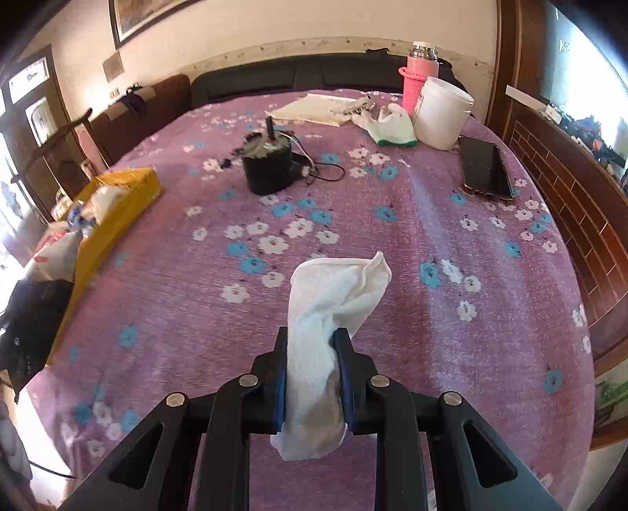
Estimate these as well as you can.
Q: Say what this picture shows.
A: A black gripper holds a white cloth item over a table with a purple floral tablecloth and various household things on it.
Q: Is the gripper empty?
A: No, it is holding a piece of white fabric.
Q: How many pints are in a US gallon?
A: There are eight pints in a US gallon.
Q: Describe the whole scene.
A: A table covered in a purple cloth with white and blue flowers fills most of the view, with a black gripper holding white fabric at the front. On the table are a phone, a pink bottle, a white container, a black device with a cable, papers and a yellow box of items. Behind it are a dark seat back, a pale wall with a framed picture, and a brick-patterned panel on the right.
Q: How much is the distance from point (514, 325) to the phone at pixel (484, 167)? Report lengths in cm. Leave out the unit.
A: 23.9
